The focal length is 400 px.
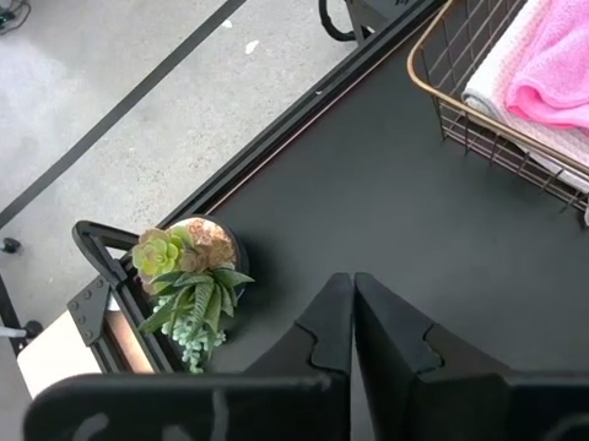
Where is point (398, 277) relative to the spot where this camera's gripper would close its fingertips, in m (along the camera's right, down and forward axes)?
(0.084, 0.035, 0.270)

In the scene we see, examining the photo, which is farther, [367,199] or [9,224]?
[9,224]

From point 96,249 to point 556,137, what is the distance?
482 millimetres

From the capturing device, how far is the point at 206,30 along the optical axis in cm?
161.8

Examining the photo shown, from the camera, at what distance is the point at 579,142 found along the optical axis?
1.095 ft

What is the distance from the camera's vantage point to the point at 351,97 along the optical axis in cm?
44.2

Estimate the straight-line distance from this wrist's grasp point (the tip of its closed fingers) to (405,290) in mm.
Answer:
284

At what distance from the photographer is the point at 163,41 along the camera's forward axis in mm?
1686

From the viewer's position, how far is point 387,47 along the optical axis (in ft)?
1.414

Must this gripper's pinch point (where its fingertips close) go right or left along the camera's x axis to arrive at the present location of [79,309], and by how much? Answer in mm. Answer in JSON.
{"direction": "left", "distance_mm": 260}

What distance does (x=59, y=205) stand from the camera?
167.6 centimetres

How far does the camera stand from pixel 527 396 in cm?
3.4

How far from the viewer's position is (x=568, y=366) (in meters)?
0.315

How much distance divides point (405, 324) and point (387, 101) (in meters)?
0.392

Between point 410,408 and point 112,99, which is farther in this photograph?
point 112,99

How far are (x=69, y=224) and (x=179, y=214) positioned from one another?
1.398 metres

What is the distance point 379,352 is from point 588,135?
1.196 ft

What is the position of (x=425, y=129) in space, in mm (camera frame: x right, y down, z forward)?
(136, -94, 404)

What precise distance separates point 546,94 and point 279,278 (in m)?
0.302

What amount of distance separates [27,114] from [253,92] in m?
1.159

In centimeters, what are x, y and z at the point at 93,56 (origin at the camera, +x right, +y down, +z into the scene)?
(-89.4, -73.2, 181.9)

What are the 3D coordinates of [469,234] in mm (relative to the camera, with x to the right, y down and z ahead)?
(165, 13, 366)

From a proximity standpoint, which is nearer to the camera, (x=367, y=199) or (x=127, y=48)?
(x=367, y=199)

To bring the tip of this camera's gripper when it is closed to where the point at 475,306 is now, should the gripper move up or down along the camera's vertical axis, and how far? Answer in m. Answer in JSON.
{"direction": "down", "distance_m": 0.058}

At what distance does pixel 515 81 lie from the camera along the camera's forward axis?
1.126 ft

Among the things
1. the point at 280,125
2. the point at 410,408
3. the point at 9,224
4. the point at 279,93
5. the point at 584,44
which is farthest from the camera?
the point at 9,224

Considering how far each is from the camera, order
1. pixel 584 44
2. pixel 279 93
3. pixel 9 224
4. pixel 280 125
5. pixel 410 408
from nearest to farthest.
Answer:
pixel 410 408 → pixel 584 44 → pixel 280 125 → pixel 279 93 → pixel 9 224
